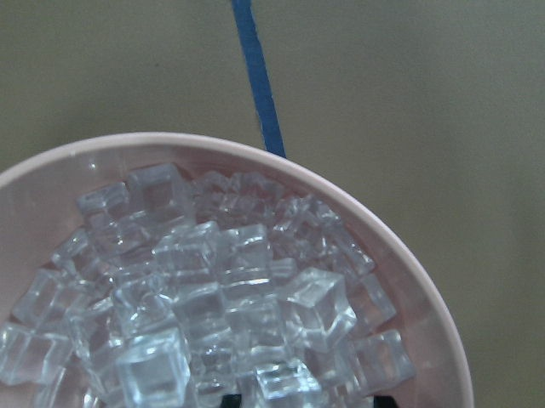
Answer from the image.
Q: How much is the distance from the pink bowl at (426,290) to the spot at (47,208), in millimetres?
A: The distance is about 143 millimetres.
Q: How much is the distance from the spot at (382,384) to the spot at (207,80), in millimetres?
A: The distance is about 171 millimetres.
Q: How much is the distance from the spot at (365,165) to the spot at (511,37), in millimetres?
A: The distance is about 95 millimetres.
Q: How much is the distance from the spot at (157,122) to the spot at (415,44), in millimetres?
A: The distance is about 141 millimetres.
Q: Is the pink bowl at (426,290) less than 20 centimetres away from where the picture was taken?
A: Yes.
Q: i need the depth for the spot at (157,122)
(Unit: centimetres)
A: The camera is 21.6 centimetres from the spot at (157,122).
